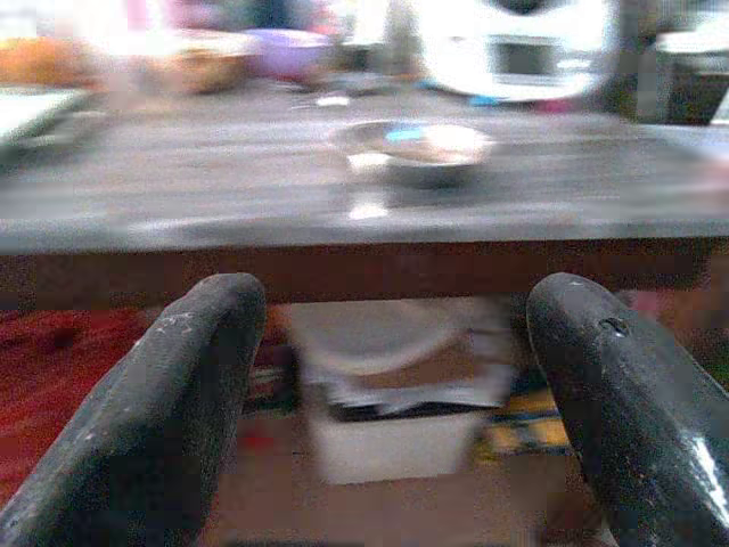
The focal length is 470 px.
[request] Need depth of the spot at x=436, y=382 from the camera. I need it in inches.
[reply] About 33.1 inches from the camera.
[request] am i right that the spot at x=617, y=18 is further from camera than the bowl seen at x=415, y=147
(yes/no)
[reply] Yes.
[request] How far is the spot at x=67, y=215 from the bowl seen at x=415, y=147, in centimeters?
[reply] They're about 29.6 centimeters apart.
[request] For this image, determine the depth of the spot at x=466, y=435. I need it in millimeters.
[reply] 839 millimeters, roughly.
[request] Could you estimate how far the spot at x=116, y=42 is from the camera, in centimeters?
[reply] It's roughly 49.2 centimeters from the lens.
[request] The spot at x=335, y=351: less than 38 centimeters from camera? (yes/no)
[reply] No.
